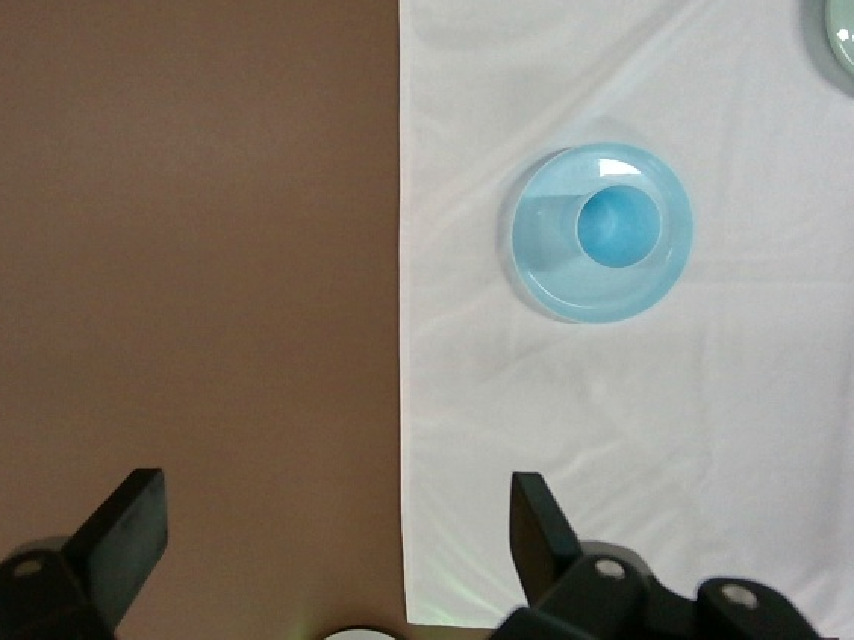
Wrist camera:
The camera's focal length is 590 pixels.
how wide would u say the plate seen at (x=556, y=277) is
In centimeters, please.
18.8 cm.

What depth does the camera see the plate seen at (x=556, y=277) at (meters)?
0.610 m.

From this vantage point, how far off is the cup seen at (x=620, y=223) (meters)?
0.595 m.

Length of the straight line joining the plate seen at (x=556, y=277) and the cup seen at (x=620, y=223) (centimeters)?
8.3 cm.

